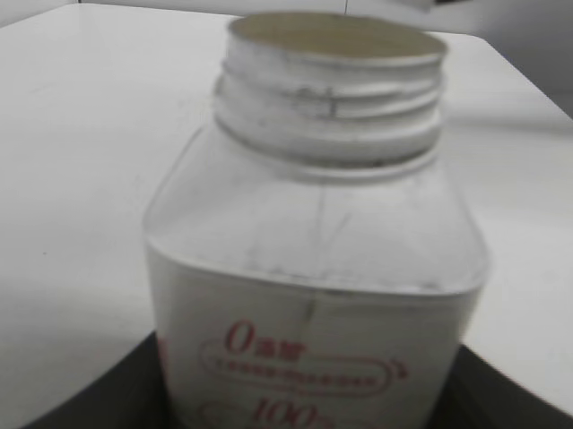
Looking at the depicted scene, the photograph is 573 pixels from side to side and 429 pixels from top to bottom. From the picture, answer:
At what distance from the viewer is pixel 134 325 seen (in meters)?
0.176

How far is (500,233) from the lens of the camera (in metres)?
0.241

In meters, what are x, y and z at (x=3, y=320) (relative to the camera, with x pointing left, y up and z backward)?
(0.110, -0.041, -0.174)

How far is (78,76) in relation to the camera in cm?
39.6

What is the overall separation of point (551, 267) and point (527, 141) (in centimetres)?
15.4

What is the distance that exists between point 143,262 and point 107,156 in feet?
0.360

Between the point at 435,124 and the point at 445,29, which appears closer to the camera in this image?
the point at 435,124

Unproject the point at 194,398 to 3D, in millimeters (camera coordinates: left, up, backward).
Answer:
(18, -37, -89)

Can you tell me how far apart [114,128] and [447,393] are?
29.3 centimetres

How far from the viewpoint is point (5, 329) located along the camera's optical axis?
171 millimetres

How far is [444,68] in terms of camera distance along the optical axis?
46.6 centimetres

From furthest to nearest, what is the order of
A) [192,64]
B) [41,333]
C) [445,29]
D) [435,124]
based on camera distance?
[445,29] → [192,64] → [435,124] → [41,333]

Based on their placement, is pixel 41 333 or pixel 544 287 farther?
pixel 544 287

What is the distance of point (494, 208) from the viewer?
26.1 cm

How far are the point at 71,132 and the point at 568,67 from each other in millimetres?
635

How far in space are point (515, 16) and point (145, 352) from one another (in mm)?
665

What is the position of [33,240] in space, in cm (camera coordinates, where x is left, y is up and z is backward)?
(12.1, -1.2, -21.3)

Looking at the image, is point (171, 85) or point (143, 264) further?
point (171, 85)

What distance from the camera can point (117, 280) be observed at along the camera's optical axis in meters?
0.195

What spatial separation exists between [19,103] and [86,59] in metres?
0.115

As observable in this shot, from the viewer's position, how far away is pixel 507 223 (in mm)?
249

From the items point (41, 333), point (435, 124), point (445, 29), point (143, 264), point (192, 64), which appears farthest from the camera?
point (445, 29)

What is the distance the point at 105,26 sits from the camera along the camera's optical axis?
1.764 feet
